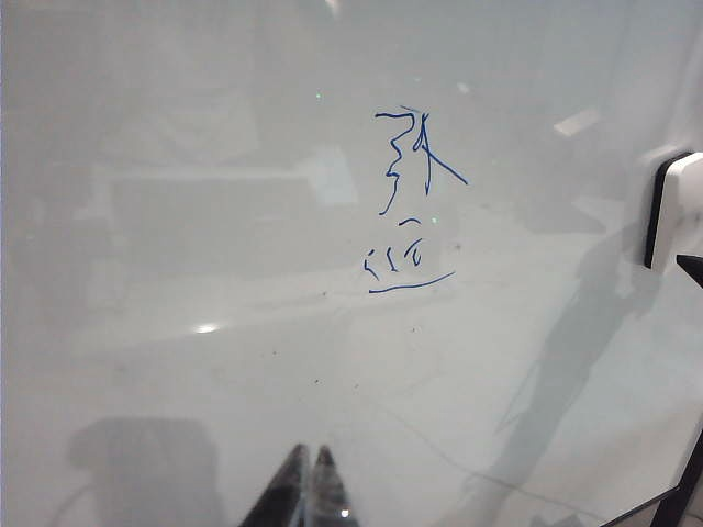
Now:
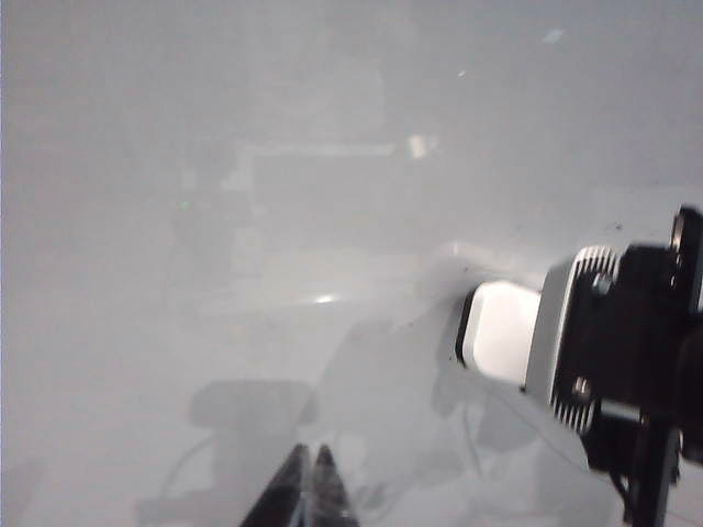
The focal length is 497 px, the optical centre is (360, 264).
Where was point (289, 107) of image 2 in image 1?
[147, 131]
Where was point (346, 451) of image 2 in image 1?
[236, 485]
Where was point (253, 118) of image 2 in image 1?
[107, 143]
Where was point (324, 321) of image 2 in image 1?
[202, 351]
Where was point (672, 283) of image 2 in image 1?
moved
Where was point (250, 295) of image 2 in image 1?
[117, 331]
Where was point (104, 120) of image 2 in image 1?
out of view
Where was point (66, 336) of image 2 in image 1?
out of view
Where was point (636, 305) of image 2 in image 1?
moved
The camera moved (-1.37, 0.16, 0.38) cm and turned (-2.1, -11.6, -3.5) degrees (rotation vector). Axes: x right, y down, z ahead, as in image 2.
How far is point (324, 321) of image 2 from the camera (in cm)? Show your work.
Match in image 1: (202, 351)
Lens distortion: small
Corrected for the turn = (202, 351) rotated by (2.1, 11.6, 3.5) degrees = (304, 323)
Disparity in x = 304 − 324 = -20 px
Pixels from centre = 304 − 360 = -56 px
Depth = (focal length × move right − pixels from centre × move ahead) / disparity = (497 × (-1.37) − (-56) × 0.38) / (-20) = (-680.89 − (-21.28)) / (-20) = -659.61 / (-20) = 33.0 cm
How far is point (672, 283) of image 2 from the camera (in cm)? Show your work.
Match in image 1: it moved, so can't triangulate
Estimated depth ≈ 26.2 cm
